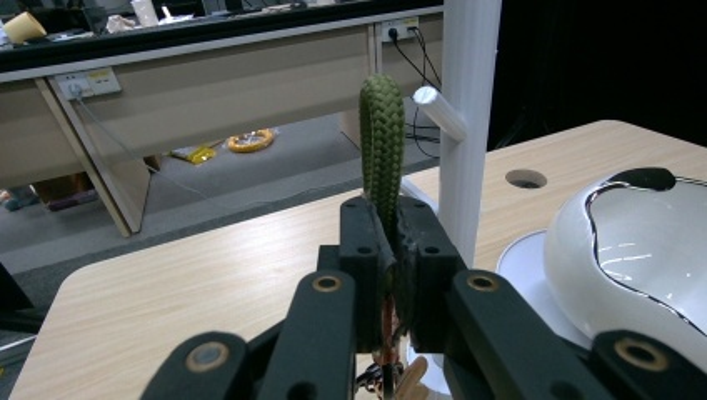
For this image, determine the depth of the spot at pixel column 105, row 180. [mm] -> about 1370 mm
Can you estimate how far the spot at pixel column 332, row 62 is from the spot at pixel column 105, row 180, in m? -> about 1.011 m
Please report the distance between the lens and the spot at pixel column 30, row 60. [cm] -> about 95.9 cm
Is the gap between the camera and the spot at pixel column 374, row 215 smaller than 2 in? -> no
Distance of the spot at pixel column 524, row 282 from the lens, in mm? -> about 305 mm
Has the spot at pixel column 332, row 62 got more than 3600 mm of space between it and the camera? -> no
